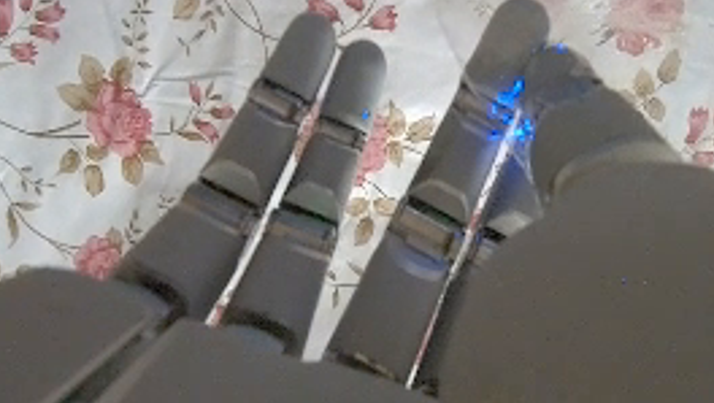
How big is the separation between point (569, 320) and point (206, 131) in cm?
51.5

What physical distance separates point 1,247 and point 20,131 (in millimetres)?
103

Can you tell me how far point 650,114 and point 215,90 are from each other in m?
0.381

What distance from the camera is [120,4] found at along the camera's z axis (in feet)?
1.728

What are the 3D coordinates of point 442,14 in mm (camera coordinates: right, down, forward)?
(74, -146, 509)

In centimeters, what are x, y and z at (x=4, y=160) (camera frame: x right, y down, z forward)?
(-30.5, -3.1, 55.3)

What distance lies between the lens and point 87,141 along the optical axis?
556mm

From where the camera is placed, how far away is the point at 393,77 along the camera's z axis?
0.518m

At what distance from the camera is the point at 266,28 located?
20.43 inches

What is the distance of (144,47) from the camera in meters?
0.534

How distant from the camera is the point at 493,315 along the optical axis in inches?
2.09

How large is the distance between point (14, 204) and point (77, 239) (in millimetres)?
57

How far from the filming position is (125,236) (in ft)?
1.890

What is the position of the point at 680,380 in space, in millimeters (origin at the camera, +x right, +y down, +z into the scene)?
(25, 13, 45)

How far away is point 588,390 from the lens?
0.046 meters

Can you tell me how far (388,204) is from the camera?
543 mm
